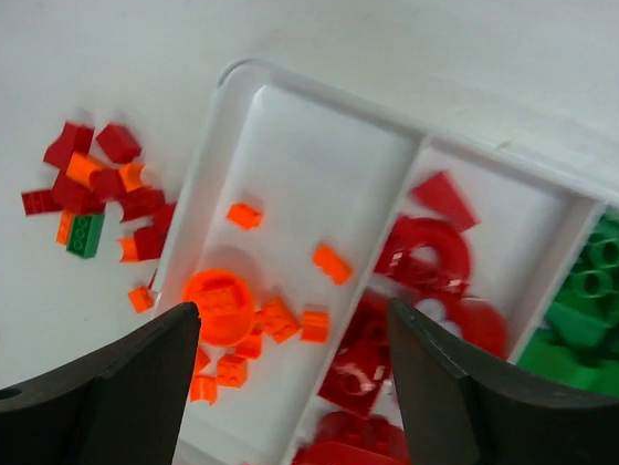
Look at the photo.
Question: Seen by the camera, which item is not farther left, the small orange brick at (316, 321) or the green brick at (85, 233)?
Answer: The small orange brick.

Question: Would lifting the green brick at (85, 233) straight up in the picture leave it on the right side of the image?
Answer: No.

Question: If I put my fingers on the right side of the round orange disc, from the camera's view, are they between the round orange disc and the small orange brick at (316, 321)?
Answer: Yes.

